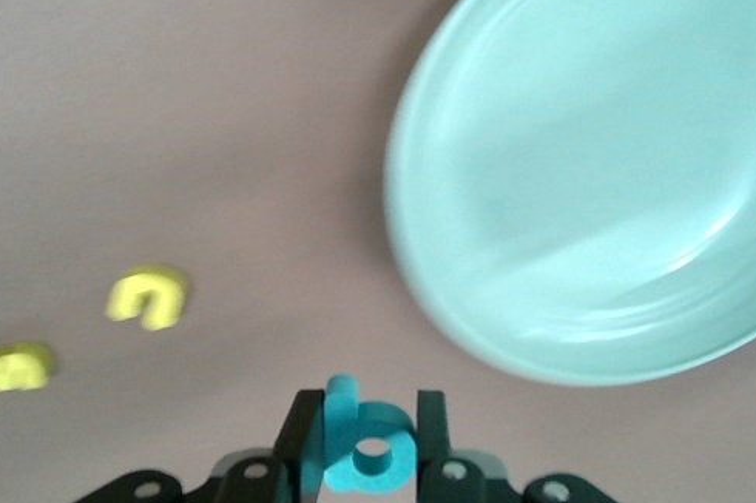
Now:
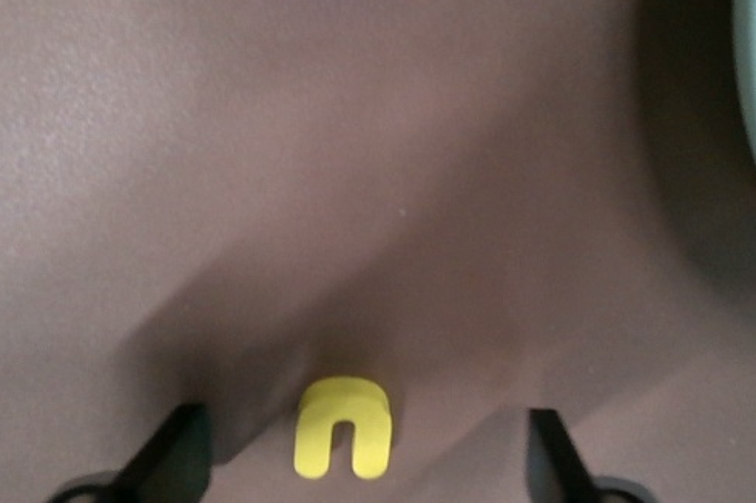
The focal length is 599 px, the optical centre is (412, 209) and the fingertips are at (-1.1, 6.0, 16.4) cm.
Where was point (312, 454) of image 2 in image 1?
[120, 307]
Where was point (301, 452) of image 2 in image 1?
[114, 304]
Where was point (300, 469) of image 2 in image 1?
[108, 315]
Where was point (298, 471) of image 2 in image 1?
[107, 316]
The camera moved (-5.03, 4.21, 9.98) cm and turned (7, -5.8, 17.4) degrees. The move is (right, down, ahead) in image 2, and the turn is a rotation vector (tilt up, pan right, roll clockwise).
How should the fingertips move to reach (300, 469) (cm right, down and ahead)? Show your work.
Same point in image 1: (108, 315)
Lens distortion: small
With the camera's turn undone = (108, 315) rotated by (-7, 5.8, -17.4) degrees = (226, 463)
Disparity in x = 226 - 300 = -74 px
Pixels from centre = 226 - 412 = -186 px
Depth = (focal length × move right - pixels from centre × move ahead) / disparity = (599 × (-5.03) - (-186) × 9.98) / (-74) = (-3012.97 - (-1856.28)) / (-74) = -1156.69 / (-74) = 15.6 cm
Right of the camera = (x - centre x) × depth / focal length = (300 - 412) × 15.6 / 599 = -2.9 cm
Down from the camera = (y - centre y) × depth / focal length = (469 - 209) × 15.6 / 599 = 6.8 cm
Offset = (right, down, depth) - fingertips = (-2.9, 6.8, 15.6) - (-1.1, 6.0, 16.4) = (-1.8, 0.8, -0.8) cm
Between the fingers? yes
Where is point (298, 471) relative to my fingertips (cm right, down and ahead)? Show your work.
Same point in image 1: (107, 316)
Lens distortion: small
With the camera's turn undone = (107, 316) rotated by (-7, 5.8, -17.4) degrees = (225, 464)
Disparity in x = 225 - 298 = -73 px
Pixels from centre = 225 - 412 = -187 px
Depth = (focal length × move right - pixels from centre × move ahead) / disparity = (599 × (-5.03) - (-187) × 9.98) / (-73) = (-3012.97 - (-1866.26)) / (-73) = -1146.71 / (-73) = 15.7 cm
Right of the camera = (x - centre x) × depth / focal length = (298 - 412) × 15.7 / 599 = -3.0 cm
Down from the camera = (y - centre y) × depth / focal length = (471 - 209) × 15.7 / 599 = 6.9 cm
Offset = (right, down, depth) - fingertips = (-3.0, 6.9, 15.7) - (-1.1, 6.0, 16.4) = (-1.9, 0.9, -0.7) cm
Between the fingers? yes
